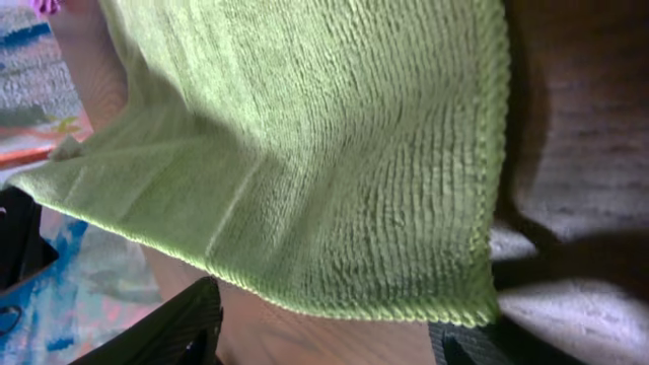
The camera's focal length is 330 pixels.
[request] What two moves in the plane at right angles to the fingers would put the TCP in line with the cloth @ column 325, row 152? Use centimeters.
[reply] 0.1 centimetres right and 3.6 centimetres up should do it.
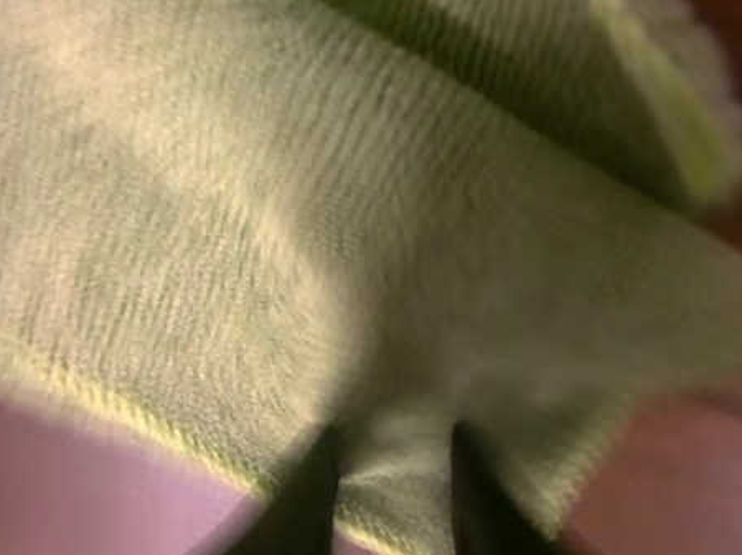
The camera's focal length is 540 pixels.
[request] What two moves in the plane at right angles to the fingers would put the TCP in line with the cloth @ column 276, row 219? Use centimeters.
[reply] 1.9 centimetres left and 3.9 centimetres up should do it.
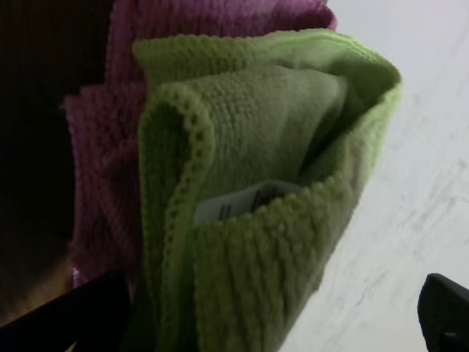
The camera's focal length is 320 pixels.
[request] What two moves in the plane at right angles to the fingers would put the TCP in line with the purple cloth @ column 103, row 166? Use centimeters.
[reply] 4.9 centimetres left and 3.4 centimetres up should do it.
